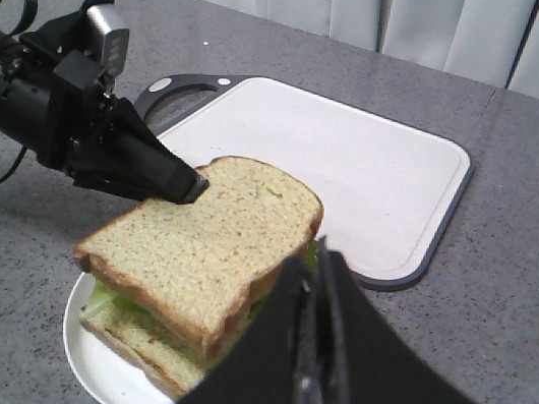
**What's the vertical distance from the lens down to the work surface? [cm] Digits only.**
32.0

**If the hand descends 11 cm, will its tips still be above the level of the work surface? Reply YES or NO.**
YES.

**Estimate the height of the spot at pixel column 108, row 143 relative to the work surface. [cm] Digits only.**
12.1

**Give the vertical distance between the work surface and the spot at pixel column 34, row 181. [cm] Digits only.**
0.0

